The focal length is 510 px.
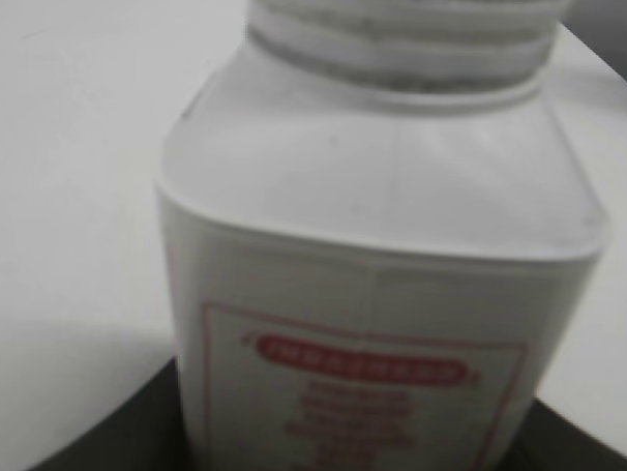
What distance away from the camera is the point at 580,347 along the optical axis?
0.174 meters

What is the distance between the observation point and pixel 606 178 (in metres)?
0.256

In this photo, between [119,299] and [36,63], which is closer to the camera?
[119,299]

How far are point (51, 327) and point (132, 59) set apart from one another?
186 mm

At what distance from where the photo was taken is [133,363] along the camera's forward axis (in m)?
0.157

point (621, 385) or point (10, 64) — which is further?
point (10, 64)

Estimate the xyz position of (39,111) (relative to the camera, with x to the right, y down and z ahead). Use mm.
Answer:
(-128, -58, 239)

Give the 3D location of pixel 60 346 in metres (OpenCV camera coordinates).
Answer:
(-0.076, 0.033, 0.157)

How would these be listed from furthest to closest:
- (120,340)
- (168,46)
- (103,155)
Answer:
(168,46), (103,155), (120,340)

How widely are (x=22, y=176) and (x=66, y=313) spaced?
73 mm

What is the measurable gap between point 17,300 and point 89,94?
13.1 cm

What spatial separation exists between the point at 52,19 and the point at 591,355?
33.4cm

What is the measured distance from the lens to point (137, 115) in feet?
0.824

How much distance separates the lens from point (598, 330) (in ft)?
0.592

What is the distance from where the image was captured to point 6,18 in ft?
0.983

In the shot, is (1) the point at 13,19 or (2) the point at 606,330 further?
(1) the point at 13,19

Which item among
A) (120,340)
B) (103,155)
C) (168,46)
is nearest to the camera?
(120,340)

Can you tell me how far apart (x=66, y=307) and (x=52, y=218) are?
0.043m

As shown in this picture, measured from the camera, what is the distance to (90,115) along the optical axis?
0.244 meters

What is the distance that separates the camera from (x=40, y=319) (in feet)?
0.530

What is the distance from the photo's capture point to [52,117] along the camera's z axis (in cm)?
23.7

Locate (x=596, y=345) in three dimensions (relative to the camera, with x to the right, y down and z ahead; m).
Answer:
(0.097, 0.037, 0.176)

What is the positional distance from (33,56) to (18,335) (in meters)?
0.183
